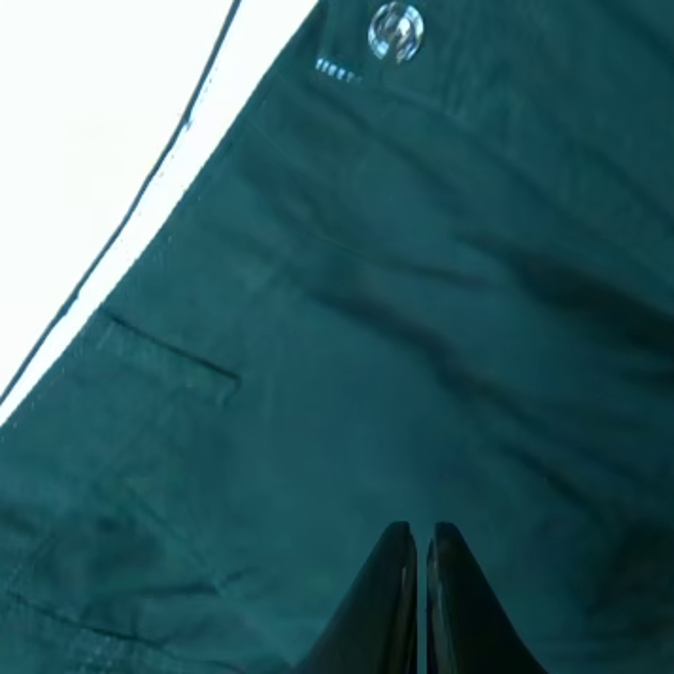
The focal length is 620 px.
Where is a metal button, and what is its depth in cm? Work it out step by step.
Pixel: (395, 29)
Edge pixels: (368, 25), (421, 38)
Apparent size = sqrt((421 - 368)^2 + (38 - 25)^2) = 55 px
Real size: about 1.6 cm
Distance from the camera = focal length * real size / apparent size = 620 * 1.6 / 55 = 18.0 cm
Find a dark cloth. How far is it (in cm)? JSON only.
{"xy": [580, 278], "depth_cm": 20.9}
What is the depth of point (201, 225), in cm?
19.9
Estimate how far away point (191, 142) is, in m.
0.189
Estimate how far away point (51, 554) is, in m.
0.233
